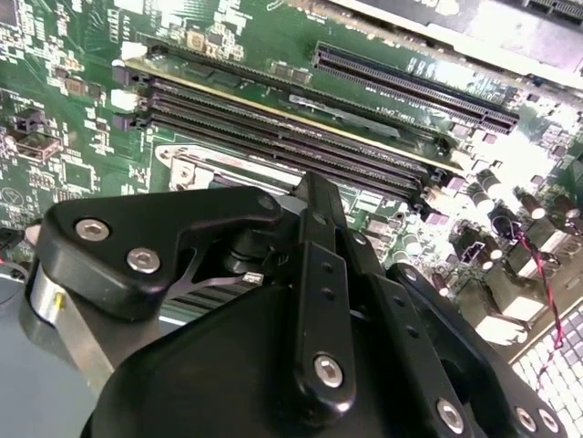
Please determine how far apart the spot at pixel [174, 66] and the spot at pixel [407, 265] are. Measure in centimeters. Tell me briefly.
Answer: Straight-line distance, the spot at pixel [174, 66] to the spot at pixel [407, 265]: 11.5 centimeters.
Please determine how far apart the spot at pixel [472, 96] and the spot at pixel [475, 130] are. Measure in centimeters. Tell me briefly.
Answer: Straight-line distance, the spot at pixel [472, 96] to the spot at pixel [475, 130]: 1.5 centimeters.
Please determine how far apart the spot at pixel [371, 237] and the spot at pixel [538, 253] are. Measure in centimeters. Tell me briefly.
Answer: Straight-line distance, the spot at pixel [371, 237] to the spot at pixel [538, 253]: 8.5 centimeters.
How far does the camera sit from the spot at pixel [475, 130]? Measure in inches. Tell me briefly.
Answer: The camera sees the spot at pixel [475, 130] at a depth of 6.4 inches.
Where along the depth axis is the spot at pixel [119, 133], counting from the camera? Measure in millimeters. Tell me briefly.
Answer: From the viewpoint of this photo, the spot at pixel [119, 133] is 179 millimeters away.
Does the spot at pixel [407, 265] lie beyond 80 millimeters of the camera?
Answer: Yep.
